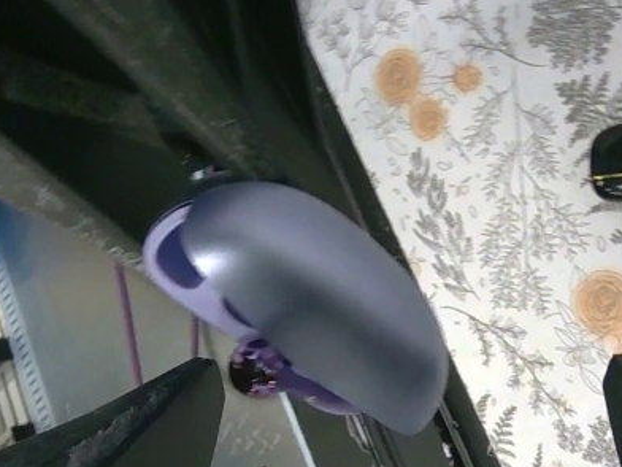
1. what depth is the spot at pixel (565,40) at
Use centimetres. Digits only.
41.1
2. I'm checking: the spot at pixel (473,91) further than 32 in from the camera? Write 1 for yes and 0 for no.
0
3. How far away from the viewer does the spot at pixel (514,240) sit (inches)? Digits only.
17.0
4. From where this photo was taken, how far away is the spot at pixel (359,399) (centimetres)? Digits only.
12.5
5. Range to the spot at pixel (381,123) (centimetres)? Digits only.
50.2
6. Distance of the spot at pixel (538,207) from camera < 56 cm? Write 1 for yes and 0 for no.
1
